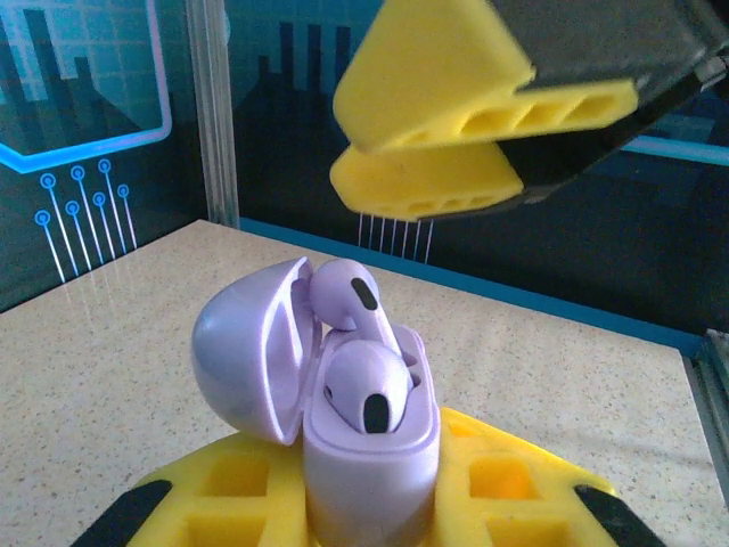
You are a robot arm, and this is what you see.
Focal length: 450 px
> camera to the open case at [370, 456] distance pls
A rough figure will do.
Roughly 59mm.
> Could you work out the distance between the open case at [370, 456] and the lid at [245, 348]? A rough figure will do.
Roughly 24mm.
> The spot at pixel [477, 229] to the spot at pixel [165, 362], how far? A rough figure will do.
Roughly 422mm.
> So how far away from us is the lid at [245, 348] in this picture? A rough figure will do.
Roughly 66mm.
> what is distance of the spot at pixel [475, 318] to the camera
A rough figure will do.
Roughly 538mm.
> Need depth of the spot at pixel [165, 362] from the camera. A rough figure will do.
Roughly 437mm.
> From the camera, how far is the spot at pixel [477, 229]? A rough figure will do.
Roughly 613mm.
